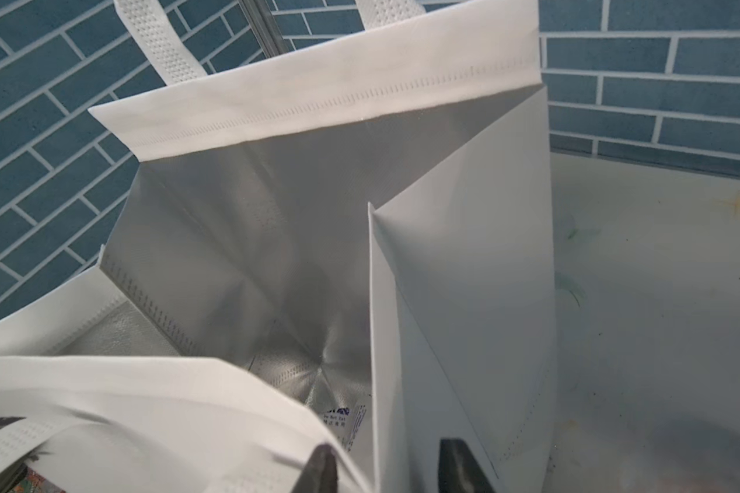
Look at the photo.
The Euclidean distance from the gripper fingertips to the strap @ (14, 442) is one hundred seventy-eight millimetres.
